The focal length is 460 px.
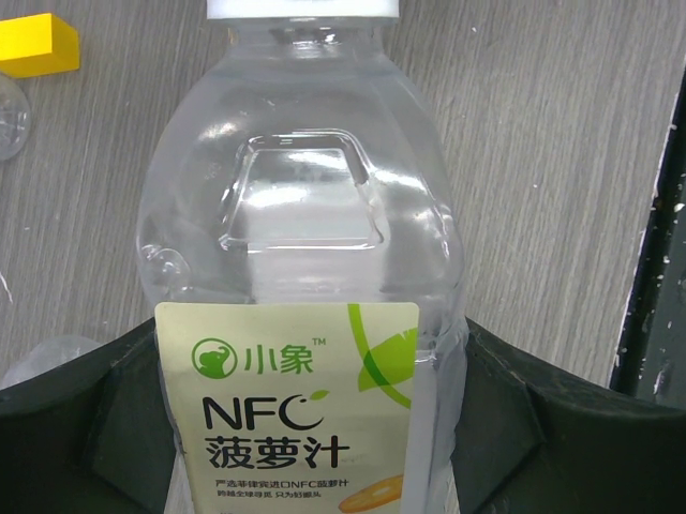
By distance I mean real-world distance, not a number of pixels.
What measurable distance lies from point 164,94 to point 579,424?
0.954 feet

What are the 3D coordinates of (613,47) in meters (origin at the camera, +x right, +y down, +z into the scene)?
(0.142, -0.111, 0.249)

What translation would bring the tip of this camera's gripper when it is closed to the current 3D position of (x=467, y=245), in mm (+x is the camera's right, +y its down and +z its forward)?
(79, -25, 109)

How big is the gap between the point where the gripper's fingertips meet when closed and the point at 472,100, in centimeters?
17.3

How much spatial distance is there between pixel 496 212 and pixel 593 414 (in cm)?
20.4

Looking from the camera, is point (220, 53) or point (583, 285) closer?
point (583, 285)

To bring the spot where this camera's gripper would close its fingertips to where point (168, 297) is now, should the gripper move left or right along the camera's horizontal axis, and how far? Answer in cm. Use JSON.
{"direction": "left", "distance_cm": 2.3}

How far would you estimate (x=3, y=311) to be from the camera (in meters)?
0.299

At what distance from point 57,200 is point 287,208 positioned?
10.86 inches

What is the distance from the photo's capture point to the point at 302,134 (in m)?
0.086

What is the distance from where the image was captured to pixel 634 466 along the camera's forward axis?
5.7 centimetres

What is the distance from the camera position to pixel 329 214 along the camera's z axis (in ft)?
0.280

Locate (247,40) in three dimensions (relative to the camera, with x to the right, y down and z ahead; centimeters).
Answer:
(-1.9, -4.2, 8.8)

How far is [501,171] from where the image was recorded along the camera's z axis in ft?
0.840

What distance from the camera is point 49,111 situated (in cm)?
29.6

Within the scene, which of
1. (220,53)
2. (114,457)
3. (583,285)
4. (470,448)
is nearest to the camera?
(114,457)

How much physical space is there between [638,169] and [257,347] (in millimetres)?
240

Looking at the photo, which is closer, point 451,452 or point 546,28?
point 451,452

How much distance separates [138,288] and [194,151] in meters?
0.226

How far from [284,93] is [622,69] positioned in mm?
235

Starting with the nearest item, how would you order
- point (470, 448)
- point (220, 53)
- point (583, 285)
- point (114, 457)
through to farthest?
1. point (114, 457)
2. point (470, 448)
3. point (583, 285)
4. point (220, 53)

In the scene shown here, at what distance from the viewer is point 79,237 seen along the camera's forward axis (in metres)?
0.292

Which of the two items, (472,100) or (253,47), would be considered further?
(472,100)

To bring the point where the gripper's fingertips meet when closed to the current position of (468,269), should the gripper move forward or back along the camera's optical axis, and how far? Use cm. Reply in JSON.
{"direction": "forward", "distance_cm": 10.9}

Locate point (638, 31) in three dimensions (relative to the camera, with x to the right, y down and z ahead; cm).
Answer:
(15.4, -11.8, 24.7)

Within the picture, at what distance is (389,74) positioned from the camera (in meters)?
0.251

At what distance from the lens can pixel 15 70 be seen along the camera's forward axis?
0.287 metres
